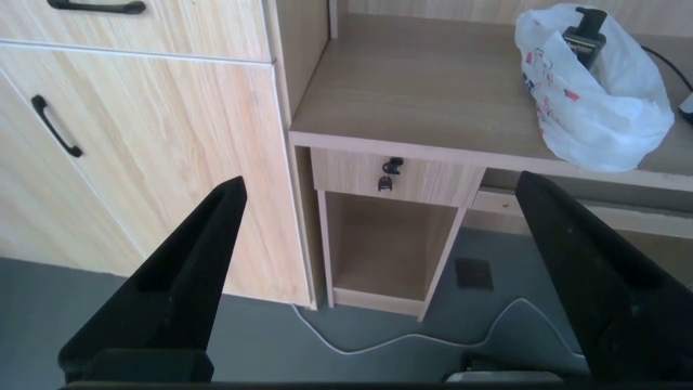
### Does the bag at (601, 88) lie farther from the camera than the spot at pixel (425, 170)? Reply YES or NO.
NO.

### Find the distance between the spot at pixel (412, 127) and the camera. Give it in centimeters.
Approximately 56.5 cm.

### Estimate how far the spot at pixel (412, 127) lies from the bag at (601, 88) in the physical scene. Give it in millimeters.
Approximately 258 mm.

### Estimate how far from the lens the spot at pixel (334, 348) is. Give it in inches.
Approximately 39.6 in.

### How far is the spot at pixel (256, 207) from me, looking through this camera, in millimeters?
Approximately 699 mm.

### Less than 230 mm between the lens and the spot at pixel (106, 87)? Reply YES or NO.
NO.

